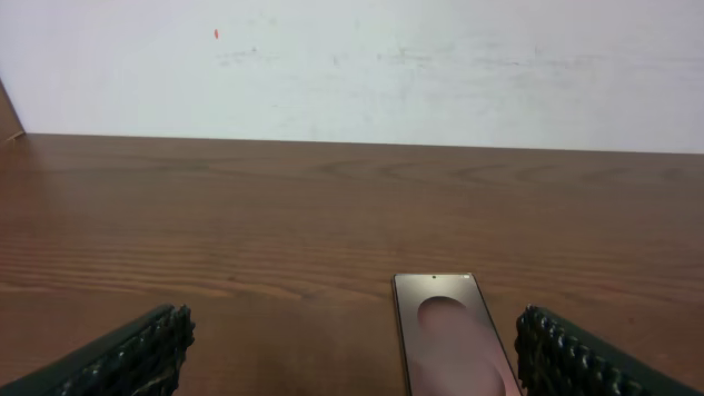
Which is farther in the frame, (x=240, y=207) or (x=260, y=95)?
(x=260, y=95)

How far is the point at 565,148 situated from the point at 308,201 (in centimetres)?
46.9

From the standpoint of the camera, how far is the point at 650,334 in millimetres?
298

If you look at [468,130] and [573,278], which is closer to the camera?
[573,278]

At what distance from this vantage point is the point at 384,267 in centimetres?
35.8

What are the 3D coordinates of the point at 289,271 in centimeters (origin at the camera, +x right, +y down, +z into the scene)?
(-6.0, 7.2, 35.0)

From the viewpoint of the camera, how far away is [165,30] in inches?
20.93

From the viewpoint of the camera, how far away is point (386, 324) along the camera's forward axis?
300mm

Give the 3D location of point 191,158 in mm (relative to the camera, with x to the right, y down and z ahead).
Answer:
(-245, -60, 553)

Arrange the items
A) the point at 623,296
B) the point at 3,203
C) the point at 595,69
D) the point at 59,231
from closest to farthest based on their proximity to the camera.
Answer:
the point at 623,296, the point at 59,231, the point at 3,203, the point at 595,69

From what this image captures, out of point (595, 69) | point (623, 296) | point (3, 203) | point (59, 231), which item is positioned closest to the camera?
point (623, 296)

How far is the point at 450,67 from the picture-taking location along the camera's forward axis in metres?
0.554

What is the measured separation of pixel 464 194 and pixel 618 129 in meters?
0.348

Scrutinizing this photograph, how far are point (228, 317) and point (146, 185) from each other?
275mm

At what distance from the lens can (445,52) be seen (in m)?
0.544

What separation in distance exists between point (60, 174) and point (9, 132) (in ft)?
0.638

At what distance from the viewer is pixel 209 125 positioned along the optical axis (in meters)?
0.604

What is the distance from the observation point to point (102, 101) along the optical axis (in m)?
0.585

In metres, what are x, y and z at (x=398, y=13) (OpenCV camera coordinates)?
(0.067, -0.264, 0.517)

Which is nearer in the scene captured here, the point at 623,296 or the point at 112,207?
the point at 623,296

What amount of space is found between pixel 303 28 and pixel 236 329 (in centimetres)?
42.8

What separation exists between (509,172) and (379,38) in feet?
0.920

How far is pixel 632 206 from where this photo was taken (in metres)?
0.474
